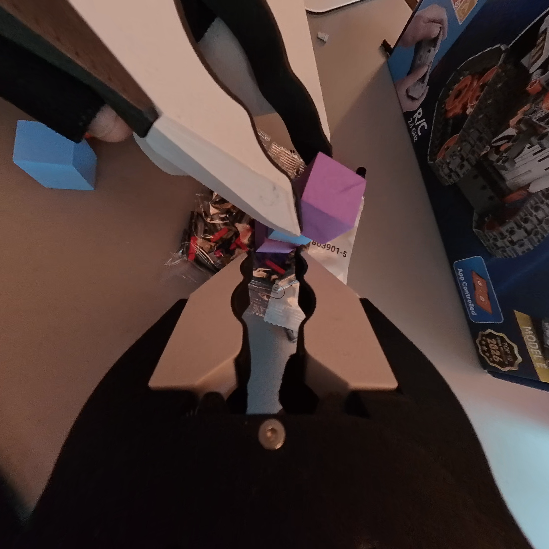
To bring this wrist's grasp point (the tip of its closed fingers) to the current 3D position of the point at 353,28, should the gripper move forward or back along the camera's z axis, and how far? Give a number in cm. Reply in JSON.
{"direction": "forward", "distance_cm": 8.5}

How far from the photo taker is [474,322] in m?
0.191

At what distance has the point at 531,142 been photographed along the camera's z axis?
14.0 centimetres

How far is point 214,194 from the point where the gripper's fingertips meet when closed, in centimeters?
6.0

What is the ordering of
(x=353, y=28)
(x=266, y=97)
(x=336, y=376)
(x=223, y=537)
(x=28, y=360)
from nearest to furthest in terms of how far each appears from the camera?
(x=223, y=537) → (x=336, y=376) → (x=266, y=97) → (x=28, y=360) → (x=353, y=28)

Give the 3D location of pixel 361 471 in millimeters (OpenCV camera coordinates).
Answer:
(17, 38, 44)

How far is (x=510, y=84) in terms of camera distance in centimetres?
14.5

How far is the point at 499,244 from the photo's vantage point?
16.5 cm

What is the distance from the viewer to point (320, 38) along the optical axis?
0.730 ft

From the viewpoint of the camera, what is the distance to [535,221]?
143 mm

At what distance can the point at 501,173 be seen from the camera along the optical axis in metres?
0.157

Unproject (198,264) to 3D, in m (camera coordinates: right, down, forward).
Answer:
(-0.051, -0.006, 0.153)

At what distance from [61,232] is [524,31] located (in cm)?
29.9

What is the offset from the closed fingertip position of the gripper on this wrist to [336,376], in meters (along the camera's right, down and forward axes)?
(0.017, 0.044, -0.088)

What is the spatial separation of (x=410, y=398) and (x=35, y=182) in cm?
21.6

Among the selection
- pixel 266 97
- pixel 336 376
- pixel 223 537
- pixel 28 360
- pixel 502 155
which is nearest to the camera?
pixel 223 537

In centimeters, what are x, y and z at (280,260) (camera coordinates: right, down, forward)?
(0.4, -1.0, 16.1)

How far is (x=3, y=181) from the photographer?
0.136 meters

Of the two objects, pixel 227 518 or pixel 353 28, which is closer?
pixel 227 518

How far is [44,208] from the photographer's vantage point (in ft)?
0.455

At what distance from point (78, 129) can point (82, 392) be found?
5.18 inches

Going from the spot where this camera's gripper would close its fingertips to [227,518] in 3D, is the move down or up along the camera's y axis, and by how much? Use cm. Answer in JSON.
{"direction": "down", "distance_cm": 5.6}

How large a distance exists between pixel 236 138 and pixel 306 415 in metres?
0.076

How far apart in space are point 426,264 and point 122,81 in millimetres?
227

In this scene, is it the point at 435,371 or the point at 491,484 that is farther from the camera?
the point at 435,371

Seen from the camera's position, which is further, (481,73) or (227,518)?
(481,73)

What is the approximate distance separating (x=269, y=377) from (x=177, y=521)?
11.7cm
